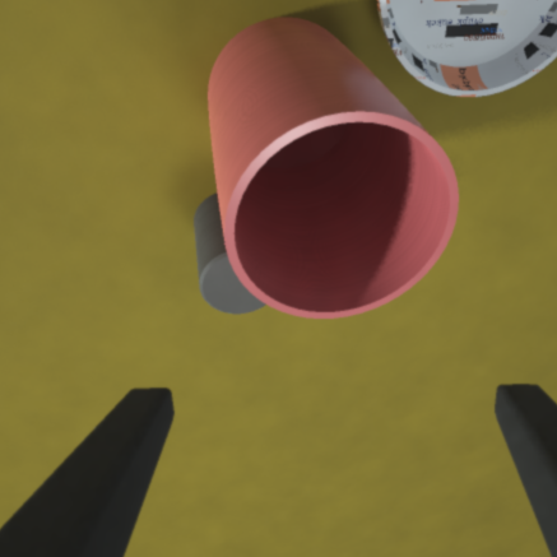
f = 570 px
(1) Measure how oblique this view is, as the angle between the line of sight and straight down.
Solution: 38°
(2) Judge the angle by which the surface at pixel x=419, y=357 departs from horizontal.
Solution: 0°
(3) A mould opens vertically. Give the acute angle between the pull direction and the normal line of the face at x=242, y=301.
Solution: 0°
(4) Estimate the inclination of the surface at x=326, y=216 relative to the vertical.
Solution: 1°
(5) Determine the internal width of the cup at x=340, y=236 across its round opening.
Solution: 0.075 metres
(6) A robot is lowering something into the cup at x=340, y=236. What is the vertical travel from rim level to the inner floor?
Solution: 0.115 metres
